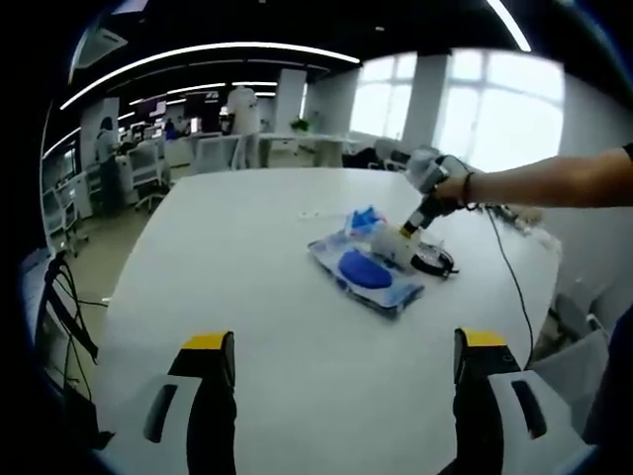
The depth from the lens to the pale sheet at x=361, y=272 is 37.3 cm.
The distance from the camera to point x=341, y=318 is 29.7 cm.
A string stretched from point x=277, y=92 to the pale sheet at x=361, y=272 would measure 587.9 cm.
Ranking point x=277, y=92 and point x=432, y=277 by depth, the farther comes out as point x=277, y=92.
